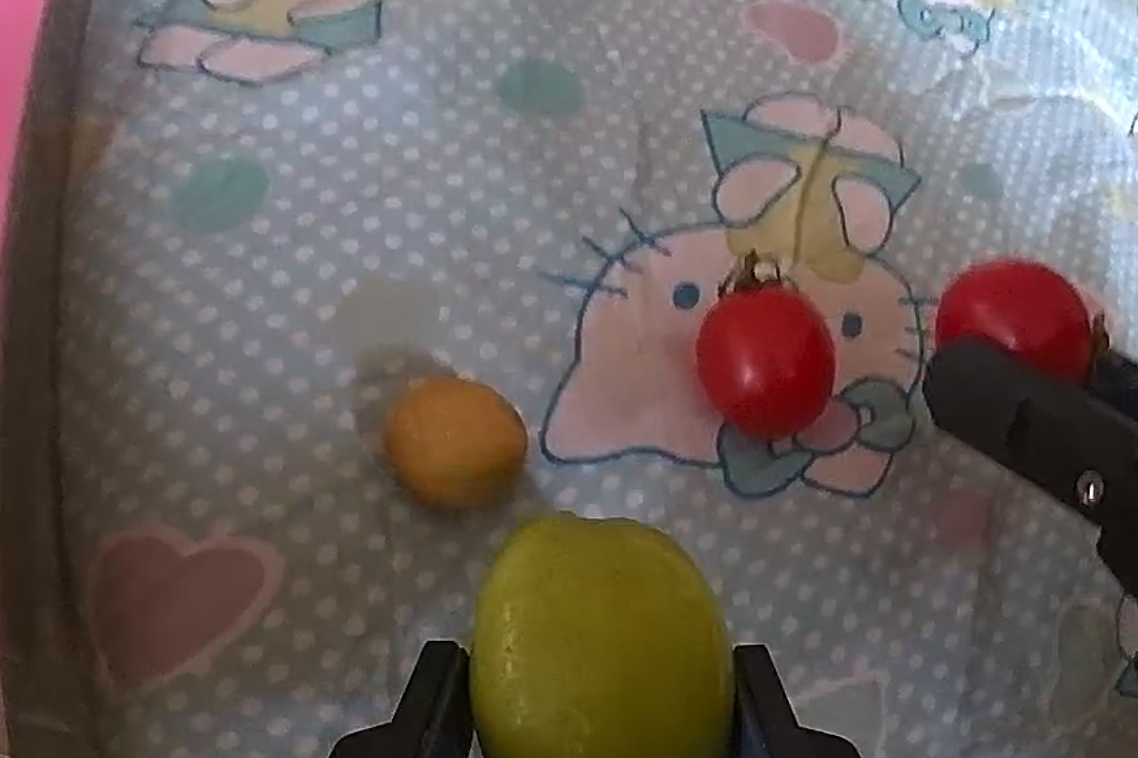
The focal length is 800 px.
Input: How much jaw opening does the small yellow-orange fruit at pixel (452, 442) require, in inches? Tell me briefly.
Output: Probably around 1.0 inches.
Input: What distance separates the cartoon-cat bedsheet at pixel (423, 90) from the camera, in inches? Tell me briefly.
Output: Approximately 6.6 inches.
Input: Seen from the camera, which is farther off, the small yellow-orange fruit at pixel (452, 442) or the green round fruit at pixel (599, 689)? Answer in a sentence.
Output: The small yellow-orange fruit, it's more distant.
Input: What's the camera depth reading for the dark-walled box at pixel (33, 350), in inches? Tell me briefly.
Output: Estimated at 4.4 inches.
